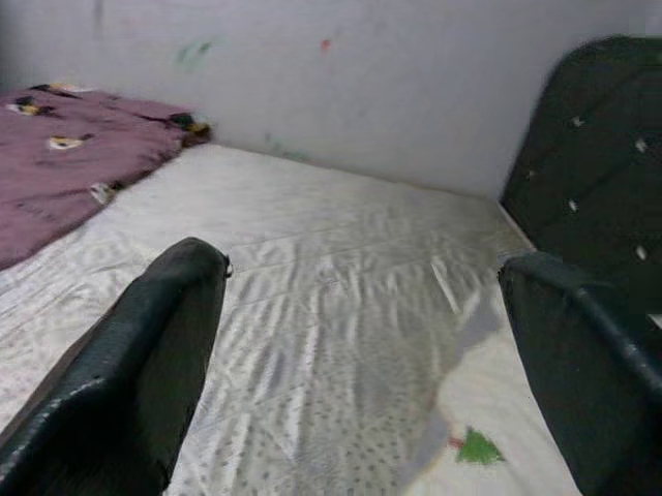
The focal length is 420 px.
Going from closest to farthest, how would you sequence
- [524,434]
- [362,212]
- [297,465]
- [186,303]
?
[186,303] < [524,434] < [297,465] < [362,212]

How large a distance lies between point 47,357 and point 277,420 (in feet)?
1.028

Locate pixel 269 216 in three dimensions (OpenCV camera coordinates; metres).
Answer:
(-0.145, -0.068, 1.026)

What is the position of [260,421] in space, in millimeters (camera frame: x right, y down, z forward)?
(-86, 221, 527)

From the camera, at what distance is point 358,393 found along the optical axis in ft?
1.962

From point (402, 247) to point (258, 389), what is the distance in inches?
21.80

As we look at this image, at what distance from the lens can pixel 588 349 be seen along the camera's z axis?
70mm

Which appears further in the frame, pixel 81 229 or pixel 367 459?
pixel 81 229

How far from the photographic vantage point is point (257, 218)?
100.3 cm

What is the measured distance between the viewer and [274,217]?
1.026 m

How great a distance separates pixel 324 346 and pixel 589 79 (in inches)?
37.98

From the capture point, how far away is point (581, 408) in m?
0.073

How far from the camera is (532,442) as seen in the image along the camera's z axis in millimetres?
391

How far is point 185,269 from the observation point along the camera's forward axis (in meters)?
0.078

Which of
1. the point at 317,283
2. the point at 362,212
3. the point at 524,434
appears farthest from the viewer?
the point at 362,212

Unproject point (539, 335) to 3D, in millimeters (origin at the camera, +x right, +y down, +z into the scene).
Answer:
(43, 19, 86)

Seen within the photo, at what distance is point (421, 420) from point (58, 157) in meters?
1.026

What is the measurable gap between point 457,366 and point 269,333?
0.290 meters

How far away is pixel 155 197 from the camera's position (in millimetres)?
1003

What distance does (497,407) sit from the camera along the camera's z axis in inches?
17.14

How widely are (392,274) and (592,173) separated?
0.531m

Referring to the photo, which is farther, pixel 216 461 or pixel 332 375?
pixel 332 375

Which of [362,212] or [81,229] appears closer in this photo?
[81,229]
